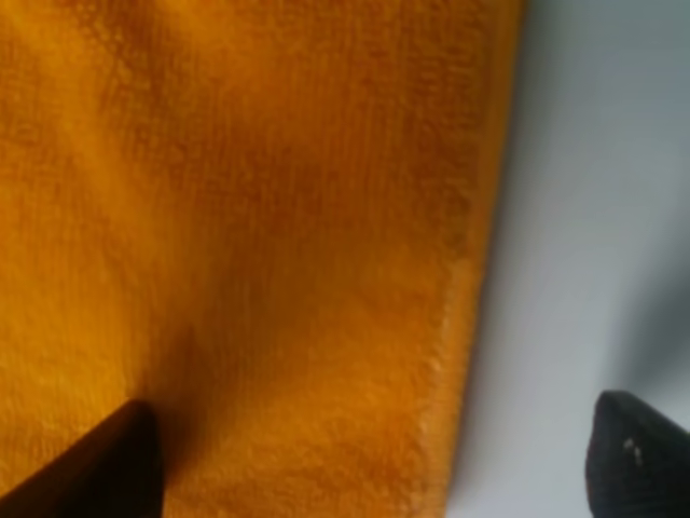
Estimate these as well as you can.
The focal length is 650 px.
(1) How far do I shift left or right to line up with the towel at x=248, y=188 (inches)?
Solution: 0.8 in to the left
(2) To get the towel at x=248, y=188 straight ahead of the gripper, up or down in its camera view?
Solution: up
(3) Estimate the distance from the camera to the towel at x=248, y=188. Report lengths in inches.
Solution: 4.0 in
